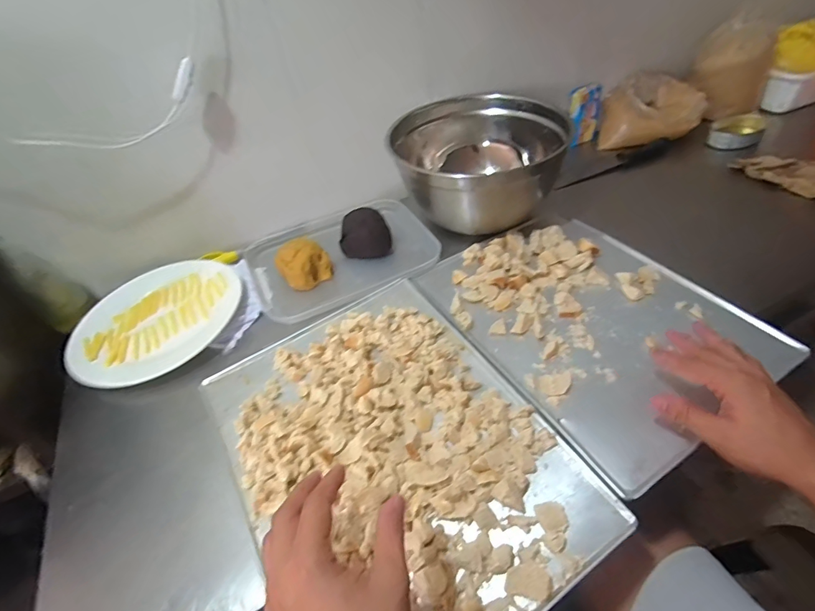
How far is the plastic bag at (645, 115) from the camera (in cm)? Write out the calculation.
Endpoints: (601, 117), (706, 97)
Actual size: about 24.3 cm
Size in pixels = sqrt((706 - 601)^2 + (117 - 97)^2) = 107 px
Focal length: about 420 px
Depth = focal length * actual size / size in pixels = 420 * 24.3 / 107 = 95.4 cm
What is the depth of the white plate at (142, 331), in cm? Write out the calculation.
Endpoints: (65, 368), (241, 281)
Actual size: about 31.4 cm
Size in pixels = sqrt((241 - 65)^2 + (368 - 281)^2) = 196 px
Depth = focal length * actual size / size in pixels = 420 * 31.4 / 196 = 67.3 cm
